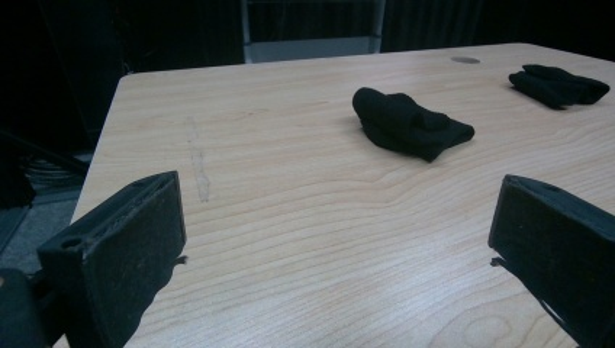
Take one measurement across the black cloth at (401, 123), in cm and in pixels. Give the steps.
Actual size ≈ 10.1 cm
Opposite edges: (354, 107), (460, 143)
Size in pixels = √((460 − 354)² + (143 − 107)²) = 112 px
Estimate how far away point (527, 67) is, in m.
0.416
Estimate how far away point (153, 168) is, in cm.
24.7
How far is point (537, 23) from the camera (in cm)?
123.7
